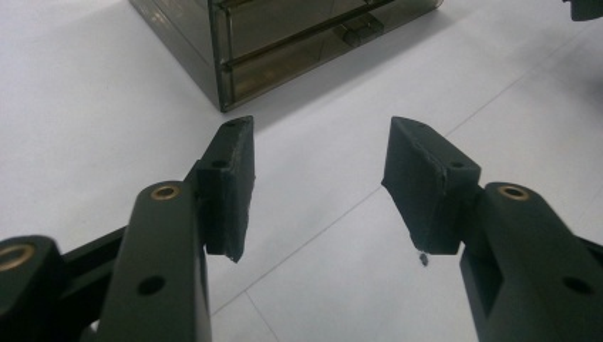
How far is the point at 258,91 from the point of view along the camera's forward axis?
19.6 cm

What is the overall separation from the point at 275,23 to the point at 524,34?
0.853ft

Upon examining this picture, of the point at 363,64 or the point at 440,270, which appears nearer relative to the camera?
the point at 440,270

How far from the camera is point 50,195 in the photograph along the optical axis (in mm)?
150

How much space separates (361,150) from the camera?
0.193 m

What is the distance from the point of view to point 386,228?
0.169 m

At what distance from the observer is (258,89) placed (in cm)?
19.5

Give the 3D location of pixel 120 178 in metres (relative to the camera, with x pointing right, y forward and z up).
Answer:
(-0.094, 0.160, -0.004)

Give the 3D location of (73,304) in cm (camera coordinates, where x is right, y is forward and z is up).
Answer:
(-4.5, 6.1, -2.7)

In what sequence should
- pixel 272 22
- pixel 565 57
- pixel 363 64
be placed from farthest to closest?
pixel 565 57, pixel 363 64, pixel 272 22

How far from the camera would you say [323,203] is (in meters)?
0.171

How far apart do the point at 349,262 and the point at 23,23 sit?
255 millimetres

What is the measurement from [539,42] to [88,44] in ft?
1.227

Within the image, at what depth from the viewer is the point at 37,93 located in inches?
6.97

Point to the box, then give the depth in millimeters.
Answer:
(228, 64), 160 millimeters

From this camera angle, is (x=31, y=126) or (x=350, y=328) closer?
(x=350, y=328)

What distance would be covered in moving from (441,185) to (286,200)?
98mm

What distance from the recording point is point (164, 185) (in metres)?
0.080
